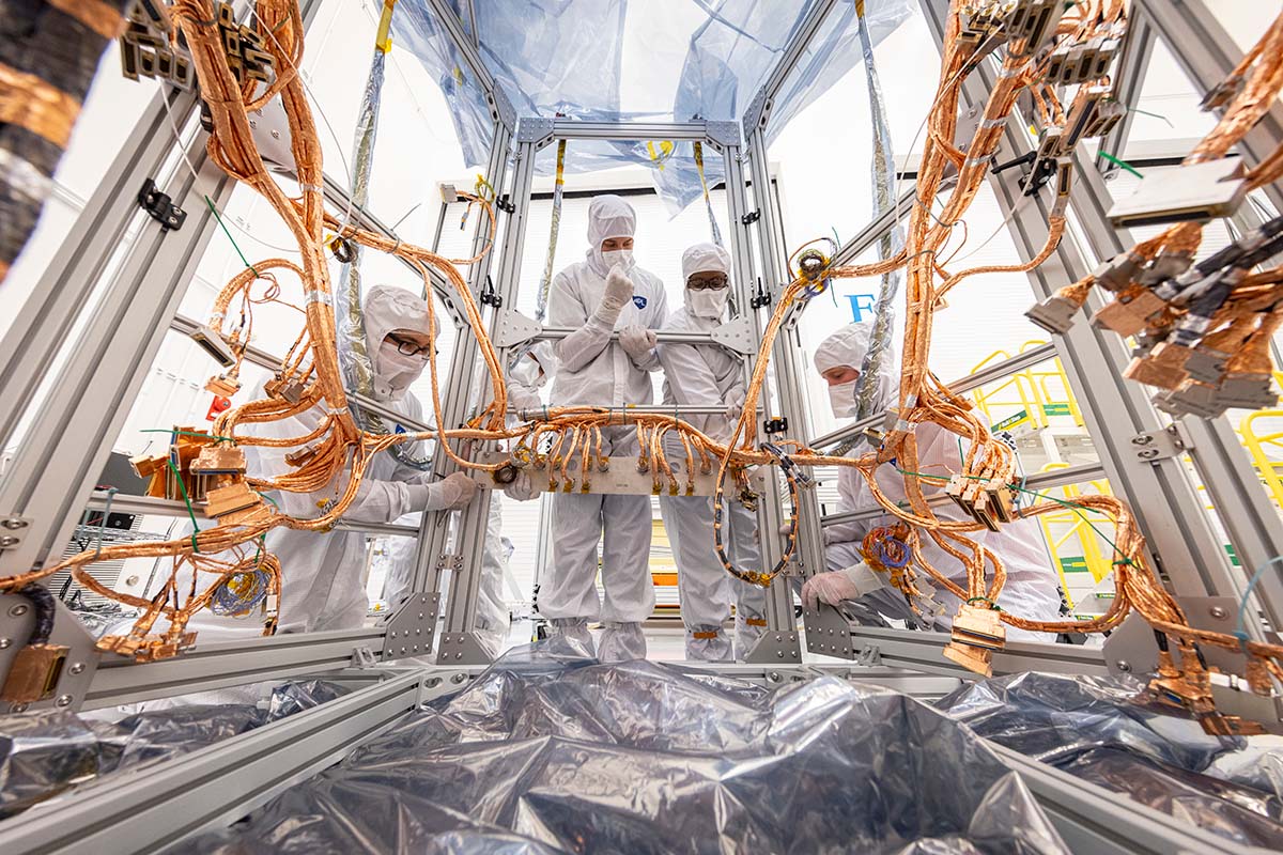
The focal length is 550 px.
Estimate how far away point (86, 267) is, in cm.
93.3
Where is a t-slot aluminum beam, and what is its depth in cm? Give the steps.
Location: (444, 464)
Opposite edges: (398, 656), (501, 126)
Size in pixels = sqrt((501 - 398)**2 + (656 - 126)**2) = 540 px
Physical size ~ 158.1 cm
Distance from the camera = focal length * physical size / size in pixels = 550 * 158.1 / 540 = 161.0 cm
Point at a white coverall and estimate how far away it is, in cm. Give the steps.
Location: (611, 389)
Opposite edges: (599, 657), (603, 197)
Size in pixels = sqrt((603 - 599)**2 + (657 - 197)**2) = 460 px
Physical size ~ 152.8 cm
Distance from the camera = focal length * physical size / size in pixels = 550 * 152.8 / 460 = 182.7 cm
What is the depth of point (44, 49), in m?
0.398
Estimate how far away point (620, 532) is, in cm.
180.7
